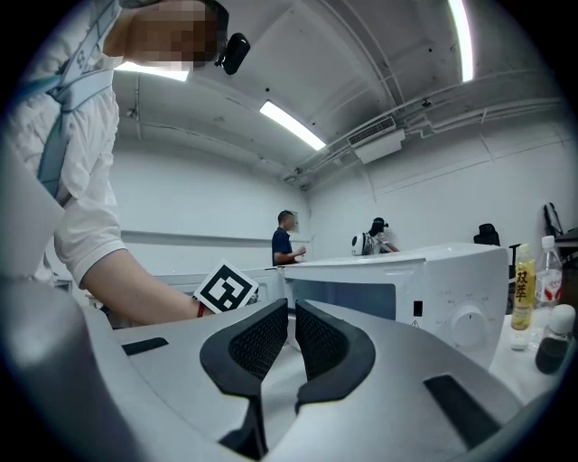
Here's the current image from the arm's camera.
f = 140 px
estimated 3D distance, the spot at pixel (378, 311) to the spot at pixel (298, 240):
304 cm
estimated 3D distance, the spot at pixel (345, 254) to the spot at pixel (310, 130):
261 cm
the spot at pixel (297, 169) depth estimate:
292 cm
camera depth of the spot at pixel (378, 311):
36 cm
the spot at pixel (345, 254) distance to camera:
303 cm
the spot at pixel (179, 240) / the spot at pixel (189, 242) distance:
16 cm
